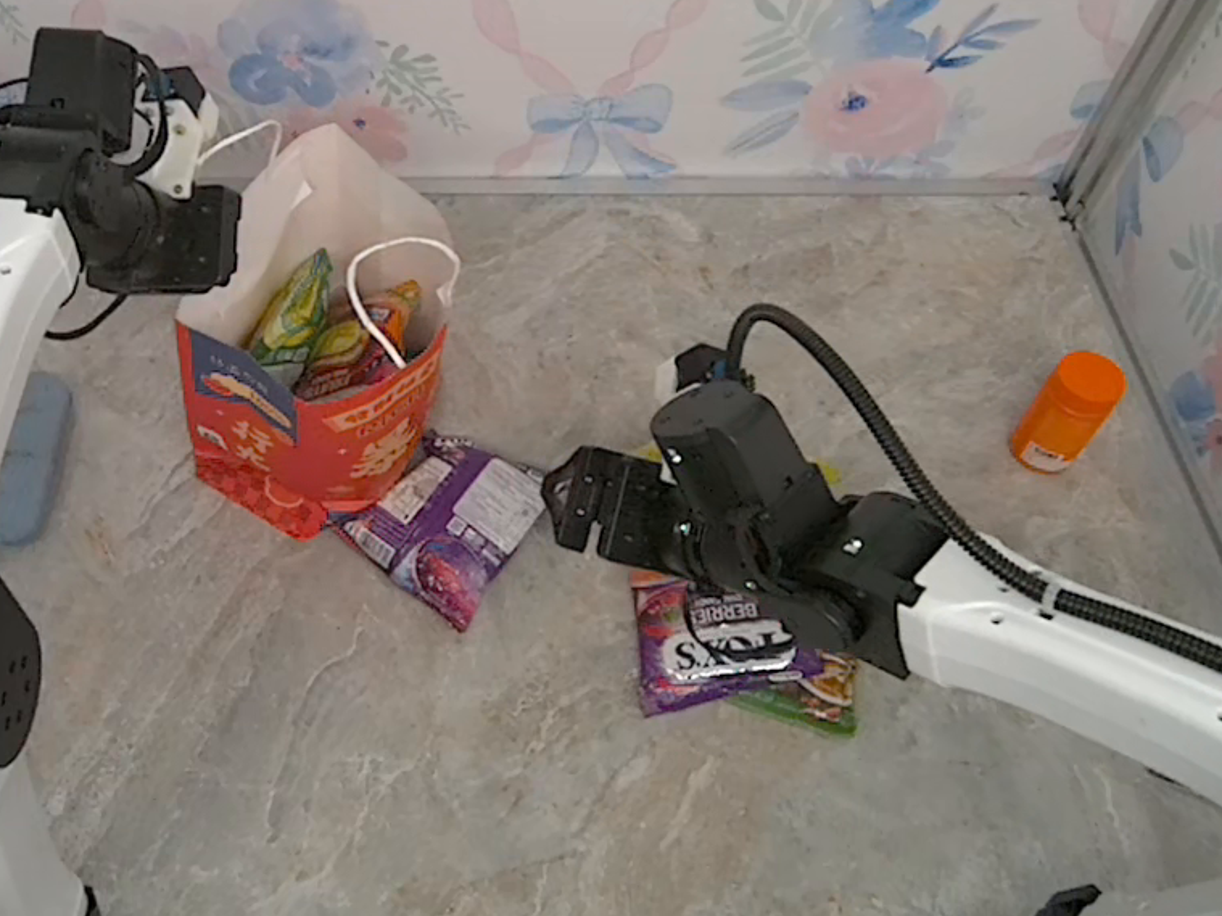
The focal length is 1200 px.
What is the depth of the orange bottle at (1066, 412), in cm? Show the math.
Real span ≈ 11.6 cm
Endpoints: (1015, 464), (1118, 360)
Span in pixels = √((1118 − 1015)² + (464 − 360)²) = 146 px
Depth = focal length × real span ÷ span in pixels = 1200 × 11.6 ÷ 146 = 95.3 cm
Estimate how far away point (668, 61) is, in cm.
115.3
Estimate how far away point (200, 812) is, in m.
0.847
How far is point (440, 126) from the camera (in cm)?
121.9
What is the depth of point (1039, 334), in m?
1.122
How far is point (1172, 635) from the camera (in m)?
0.506
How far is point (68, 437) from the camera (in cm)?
103.1
